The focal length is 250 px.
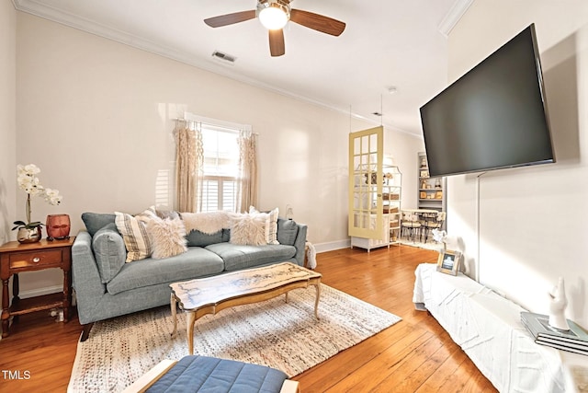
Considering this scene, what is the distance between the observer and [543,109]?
53.5 inches

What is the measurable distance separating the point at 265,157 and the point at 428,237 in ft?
16.3

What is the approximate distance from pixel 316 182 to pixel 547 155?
359 centimetres

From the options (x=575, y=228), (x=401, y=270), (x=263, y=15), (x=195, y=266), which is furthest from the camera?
(x=401, y=270)

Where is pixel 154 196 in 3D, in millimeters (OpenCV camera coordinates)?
(-1715, 0, 3092)

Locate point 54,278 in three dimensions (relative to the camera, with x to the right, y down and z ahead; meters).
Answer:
(-2.46, 0.84, 2.58)

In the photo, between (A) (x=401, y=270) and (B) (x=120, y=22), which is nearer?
(B) (x=120, y=22)

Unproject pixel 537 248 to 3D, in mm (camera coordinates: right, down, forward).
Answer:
(1543, 332, 1593)

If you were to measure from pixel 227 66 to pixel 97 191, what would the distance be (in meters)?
2.29

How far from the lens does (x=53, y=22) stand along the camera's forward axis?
252cm

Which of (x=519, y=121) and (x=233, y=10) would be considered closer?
(x=519, y=121)

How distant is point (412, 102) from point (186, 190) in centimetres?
432

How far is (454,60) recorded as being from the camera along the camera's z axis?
101 inches

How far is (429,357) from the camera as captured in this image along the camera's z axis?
178 cm

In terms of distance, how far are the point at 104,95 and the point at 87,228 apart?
57.9 inches

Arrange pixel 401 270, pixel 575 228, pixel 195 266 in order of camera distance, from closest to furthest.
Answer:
pixel 575 228
pixel 195 266
pixel 401 270

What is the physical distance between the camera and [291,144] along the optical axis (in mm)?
4422

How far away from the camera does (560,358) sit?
113cm

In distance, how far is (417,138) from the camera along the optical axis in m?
7.29

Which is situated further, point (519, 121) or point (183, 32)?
point (183, 32)

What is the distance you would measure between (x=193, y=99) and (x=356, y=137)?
312 centimetres

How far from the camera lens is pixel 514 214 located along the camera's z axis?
178cm

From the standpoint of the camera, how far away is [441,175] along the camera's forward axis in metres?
2.50
